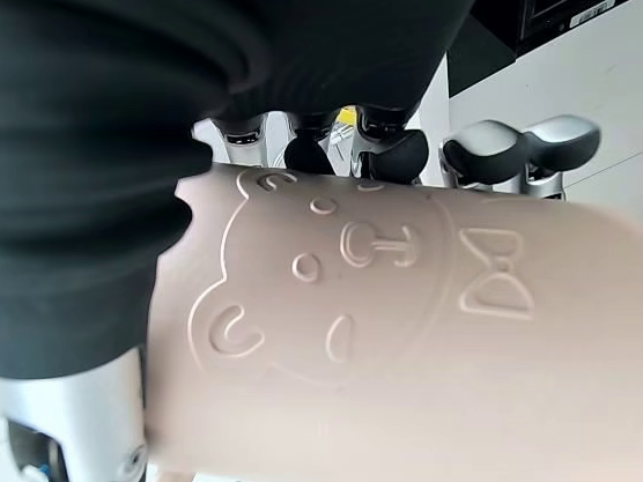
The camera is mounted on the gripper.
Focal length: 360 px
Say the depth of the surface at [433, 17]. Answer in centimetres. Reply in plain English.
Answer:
The camera is separated from the surface at [433, 17] by 8 cm.
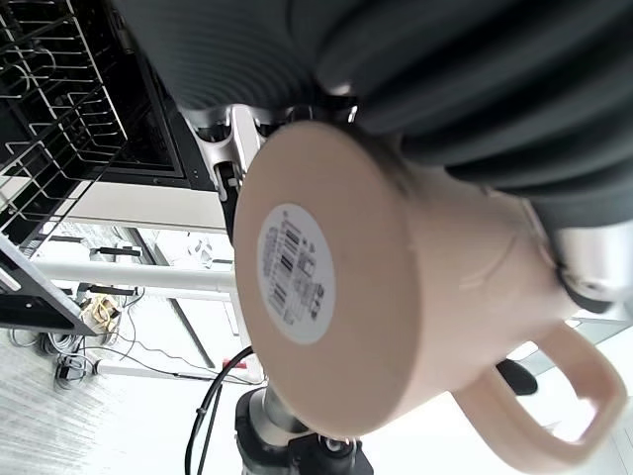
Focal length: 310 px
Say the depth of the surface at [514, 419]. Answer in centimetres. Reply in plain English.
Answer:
The camera is separated from the surface at [514, 419] by 8 cm.
